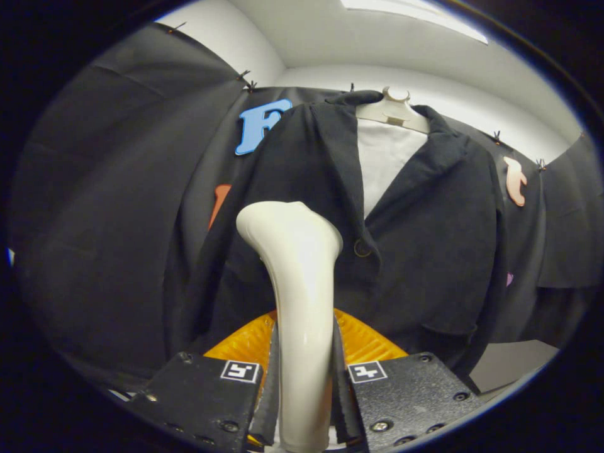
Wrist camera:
**Question:** What's the depth to the jacket at (436, 251), in metres? Use a full sentence. If something is missing from the image, reply missing.
**Answer:** The jacket at (436, 251) is at a depth of 0.198 m.

